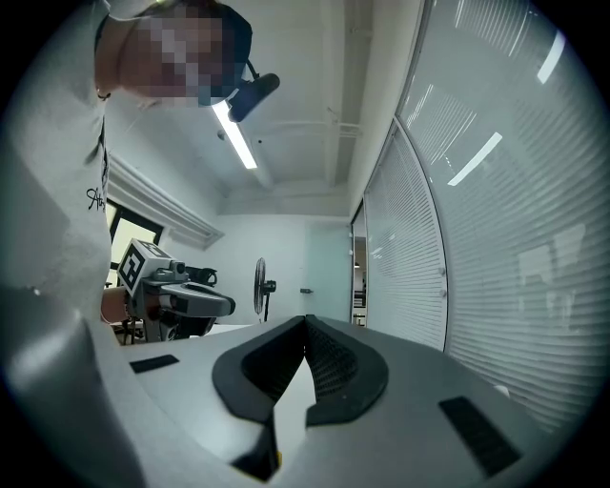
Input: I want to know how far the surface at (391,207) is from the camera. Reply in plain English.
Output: Seen from the camera, the surface at (391,207) lies at a depth of 113 cm.
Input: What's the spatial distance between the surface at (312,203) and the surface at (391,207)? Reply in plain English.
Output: The straight-line distance between the surface at (312,203) and the surface at (391,207) is 211 cm.
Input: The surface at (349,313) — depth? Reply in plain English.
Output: In camera coordinates, the surface at (349,313) has a depth of 234 cm.
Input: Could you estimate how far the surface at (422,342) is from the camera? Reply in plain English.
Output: In camera coordinates, the surface at (422,342) has a depth of 54 cm.
